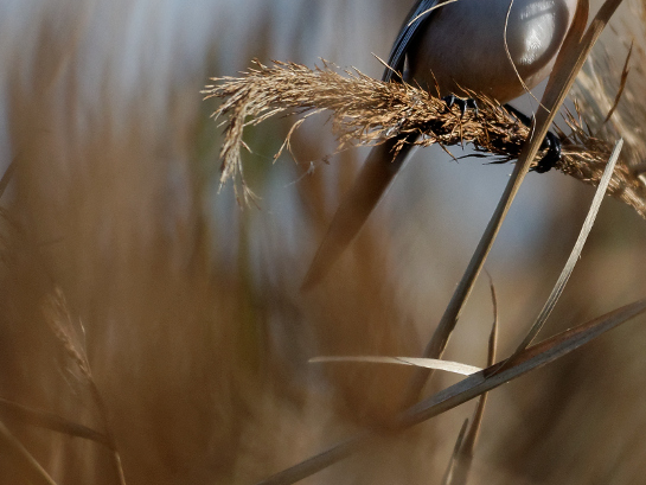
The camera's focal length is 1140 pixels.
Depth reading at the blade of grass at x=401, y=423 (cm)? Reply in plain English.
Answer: That's 32.8 centimetres.
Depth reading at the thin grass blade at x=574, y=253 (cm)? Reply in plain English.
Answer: That's 32.9 centimetres.
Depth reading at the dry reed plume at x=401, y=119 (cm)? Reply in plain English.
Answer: That's 36.8 centimetres.
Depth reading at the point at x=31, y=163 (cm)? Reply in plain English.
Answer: That's 35.3 centimetres.
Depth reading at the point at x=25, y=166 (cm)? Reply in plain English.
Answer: That's 35.1 centimetres.
